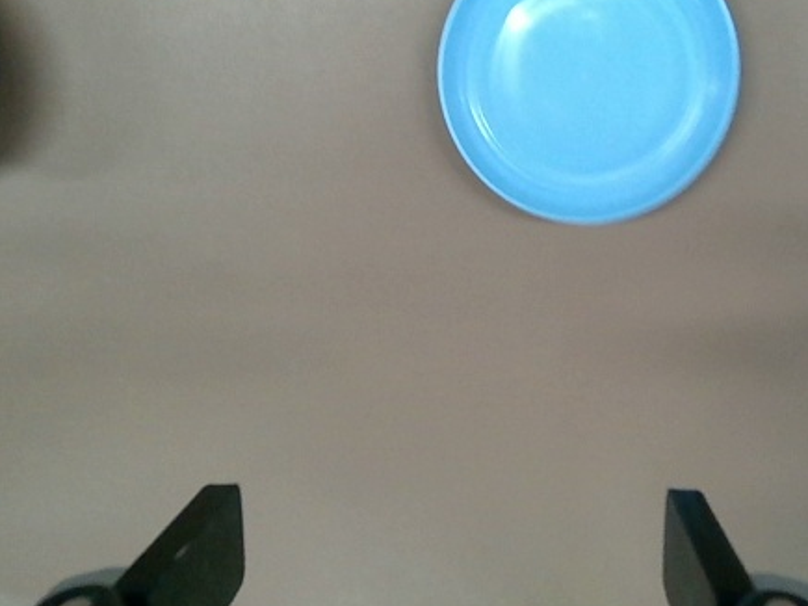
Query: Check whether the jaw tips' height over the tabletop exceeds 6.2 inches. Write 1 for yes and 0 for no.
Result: 1
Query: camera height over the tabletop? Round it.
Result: The camera is 21 inches above the tabletop.
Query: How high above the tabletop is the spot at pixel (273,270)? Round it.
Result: Relative to the tabletop, the height of the spot at pixel (273,270) is 0 inches.
